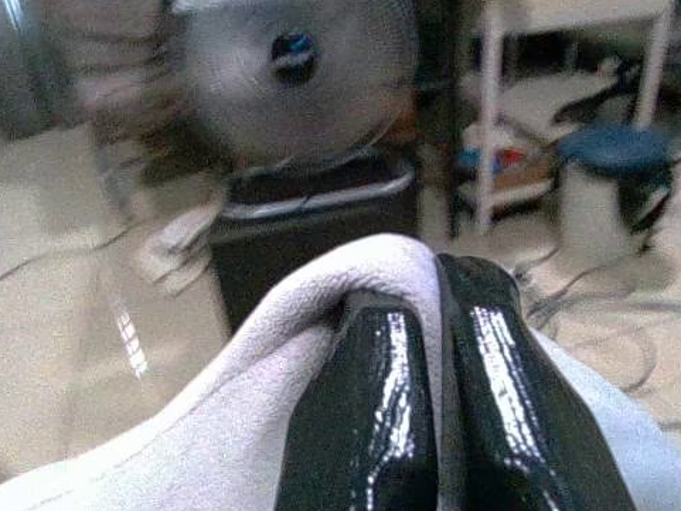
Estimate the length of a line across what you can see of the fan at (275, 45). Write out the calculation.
Actual size ≈ 41.9 cm
Edge pixels: (187, 66), (411, 14)
Apparent size = √((411 - 187)² + (66 - 14)²) = 230 px
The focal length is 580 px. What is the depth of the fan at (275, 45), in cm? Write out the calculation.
Distance = focal length · actual size / apparent size = 580 · 41.9 / 230 = 105.7 cm
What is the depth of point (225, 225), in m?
1.110
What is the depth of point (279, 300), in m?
0.093
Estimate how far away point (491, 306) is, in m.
0.077
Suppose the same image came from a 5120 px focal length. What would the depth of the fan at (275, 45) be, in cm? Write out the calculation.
Distance = focal length · actual size / apparent size = 5120 · 41.9 / 230 = 932.7 cm
